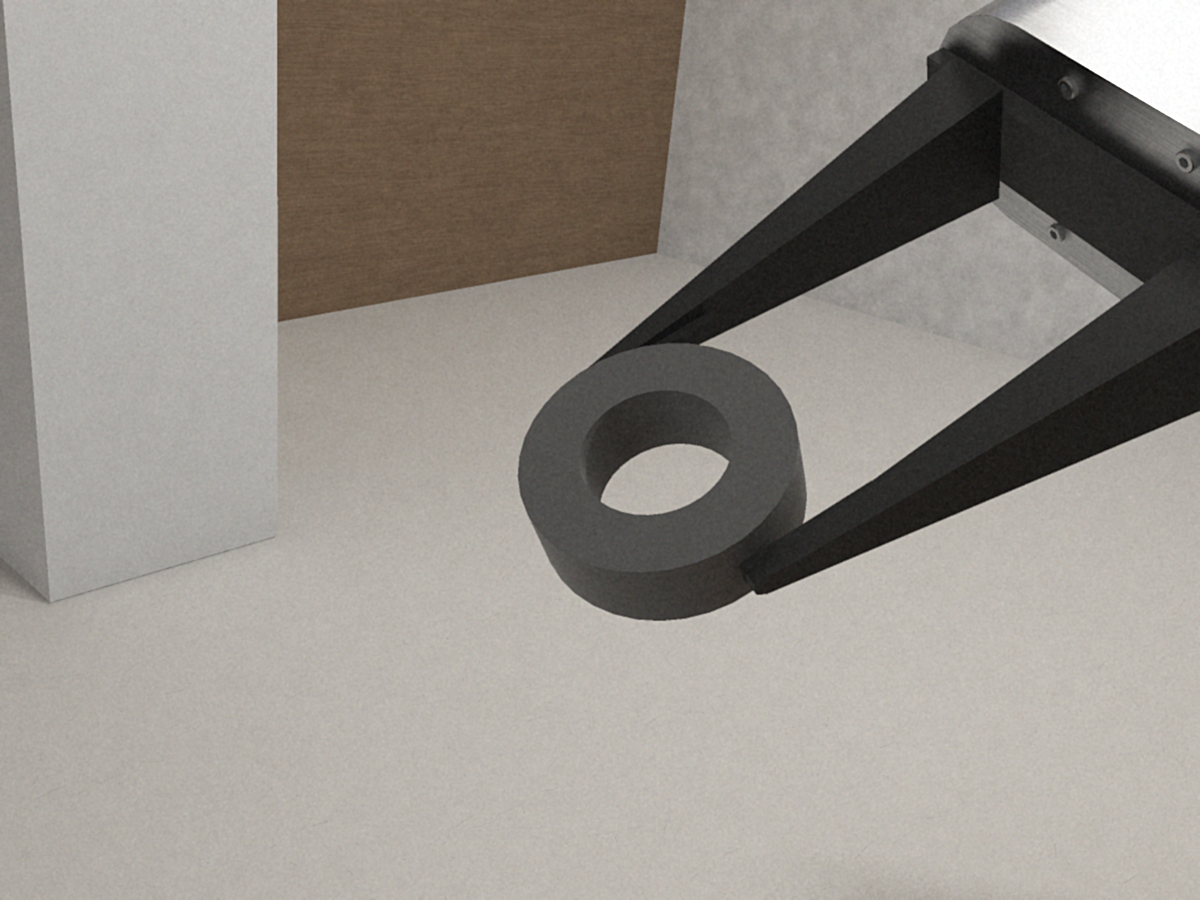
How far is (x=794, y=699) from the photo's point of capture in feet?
5.78

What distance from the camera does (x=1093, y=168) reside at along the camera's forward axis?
277 mm

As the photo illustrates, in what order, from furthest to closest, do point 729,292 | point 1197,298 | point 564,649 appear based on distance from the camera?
point 564,649, point 729,292, point 1197,298

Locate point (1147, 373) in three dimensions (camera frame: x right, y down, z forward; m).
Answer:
(0.107, -0.015, 0.245)

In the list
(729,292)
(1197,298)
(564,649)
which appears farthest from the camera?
(564,649)

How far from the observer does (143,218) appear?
1.71 metres

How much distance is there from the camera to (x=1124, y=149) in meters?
0.27

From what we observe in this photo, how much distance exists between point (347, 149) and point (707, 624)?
5.693 feet

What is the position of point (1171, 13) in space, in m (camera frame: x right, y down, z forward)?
(0.125, -0.096, 0.275)

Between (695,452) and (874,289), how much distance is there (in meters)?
1.35

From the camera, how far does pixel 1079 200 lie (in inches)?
11.33

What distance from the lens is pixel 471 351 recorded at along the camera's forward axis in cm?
304.6

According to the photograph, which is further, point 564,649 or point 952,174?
point 564,649

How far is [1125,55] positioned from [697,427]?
0.399 ft

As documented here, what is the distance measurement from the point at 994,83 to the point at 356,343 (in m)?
2.81

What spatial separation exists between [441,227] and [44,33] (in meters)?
1.90

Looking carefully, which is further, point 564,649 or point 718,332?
point 564,649

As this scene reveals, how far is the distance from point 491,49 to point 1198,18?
10.692ft

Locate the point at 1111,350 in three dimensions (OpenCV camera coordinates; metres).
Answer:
(0.100, -0.019, 0.245)

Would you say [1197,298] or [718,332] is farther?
[718,332]

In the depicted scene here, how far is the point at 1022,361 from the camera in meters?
3.43

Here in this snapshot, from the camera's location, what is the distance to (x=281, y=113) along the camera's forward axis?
2928 mm

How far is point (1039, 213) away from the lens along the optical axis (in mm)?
316
